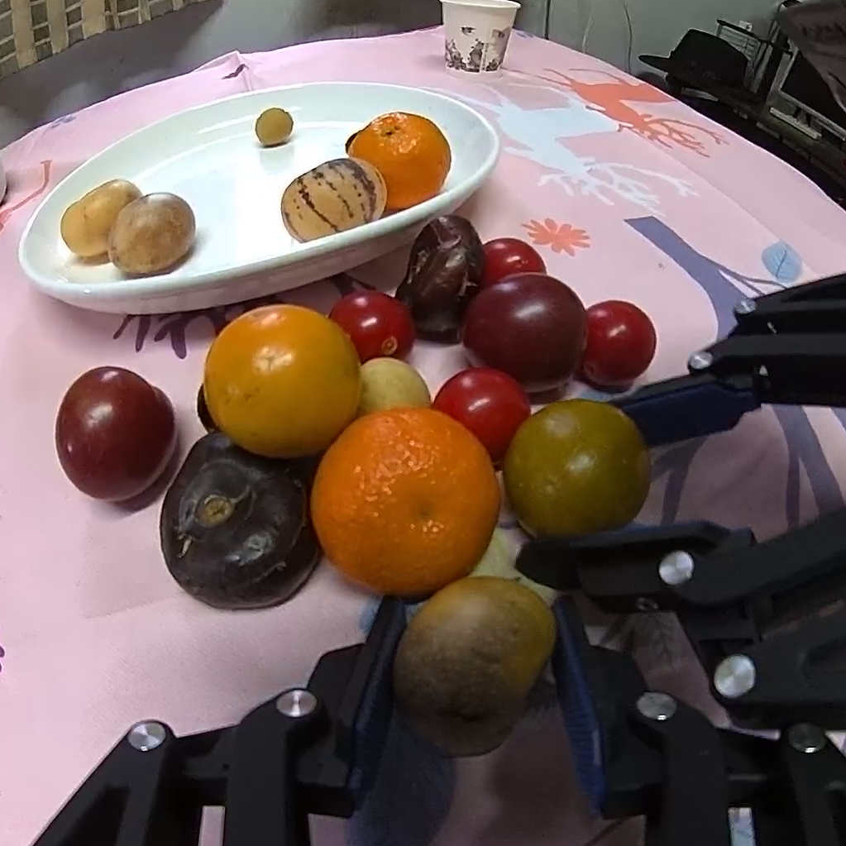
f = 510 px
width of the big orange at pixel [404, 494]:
0.043 m.
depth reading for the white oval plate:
0.244 m.
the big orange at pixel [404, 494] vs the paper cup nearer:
The big orange.
